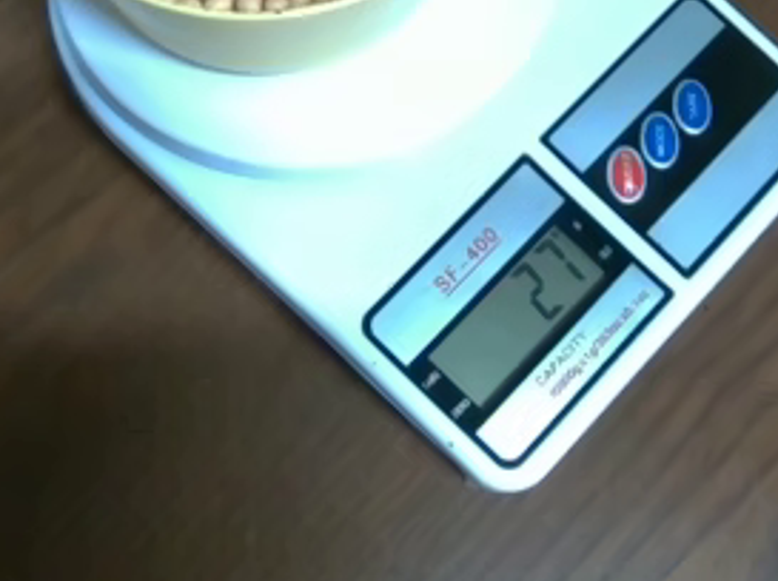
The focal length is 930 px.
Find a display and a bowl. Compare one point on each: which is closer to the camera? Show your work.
Display: at (534, 303), depth: about 24.6 cm
Bowl: at (306, 32), depth: about 20.4 cm
Comparison: 20.4 < 24.6
Closer to the camera: bowl
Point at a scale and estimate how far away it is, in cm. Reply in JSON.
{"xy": [494, 189], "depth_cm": 25.2}
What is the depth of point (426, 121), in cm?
24.7
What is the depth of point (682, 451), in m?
0.252
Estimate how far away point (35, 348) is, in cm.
25.9
